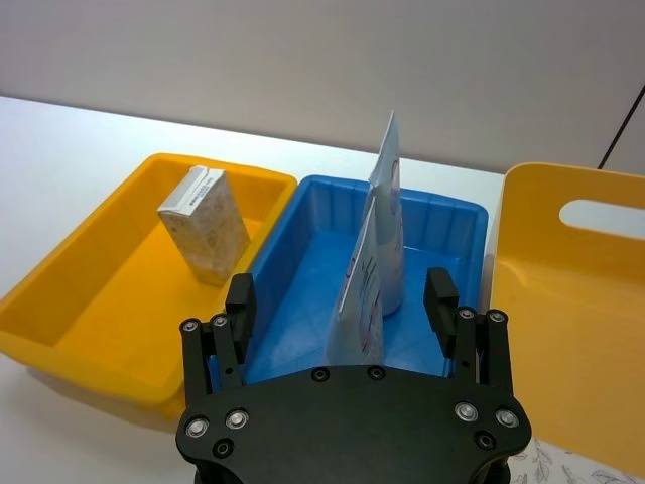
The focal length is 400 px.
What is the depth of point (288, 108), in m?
0.543
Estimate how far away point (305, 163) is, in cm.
54.5
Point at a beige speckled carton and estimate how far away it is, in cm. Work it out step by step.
Pixel: (207, 221)
Opposite edges: (175, 245), (237, 207)
Size in the image = √((237 − 175)² + (245 − 207)²) = 73 px
Actual size ≈ 6.8 cm
Distance = focal length × actual size ÷ size in the image = 400 × 6.8 ÷ 73 = 37.3 cm
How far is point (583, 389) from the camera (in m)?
0.314
